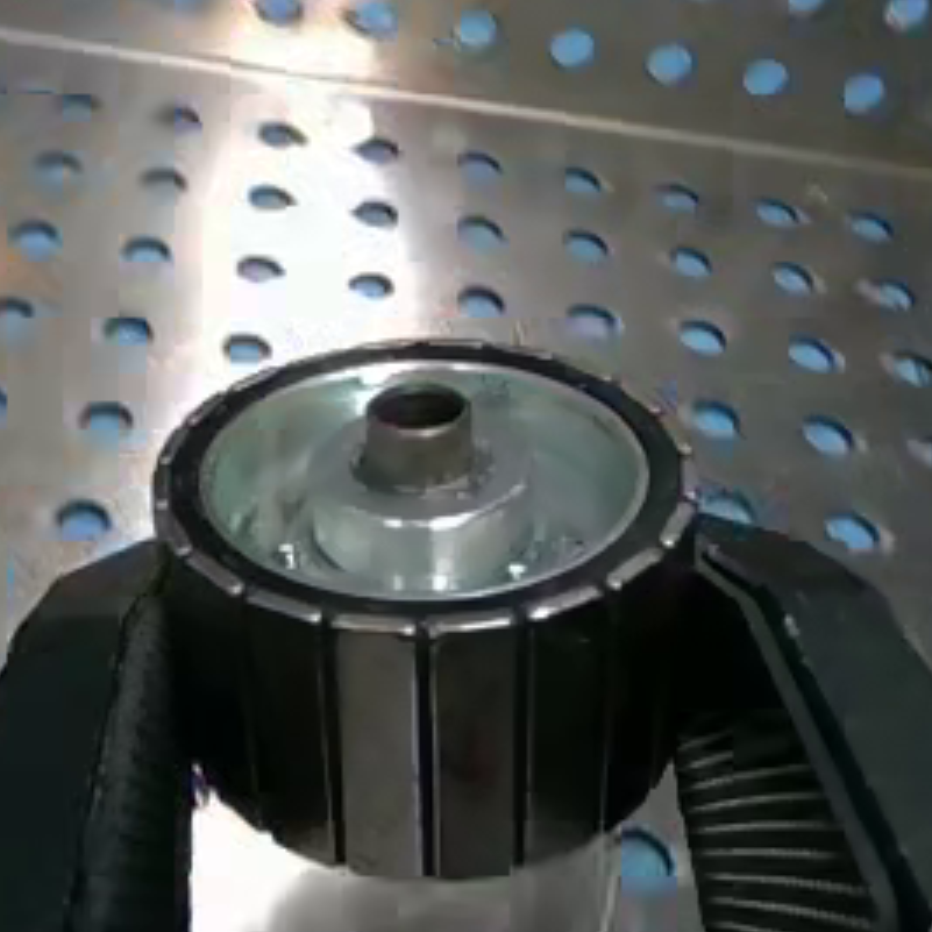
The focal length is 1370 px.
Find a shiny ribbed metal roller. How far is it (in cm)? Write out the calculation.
Location: (420, 539)
Opposite edges: (169, 609), (668, 609)
Apparent size = 668 − 169 = 499 px
Actual size ≈ 3.0 cm
Distance from the camera = focal length × actual size / apparent size = 1370 × 3.0 / 499 = 8.2 cm
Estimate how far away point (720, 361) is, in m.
0.192
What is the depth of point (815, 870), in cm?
6.8
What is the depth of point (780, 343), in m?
0.196
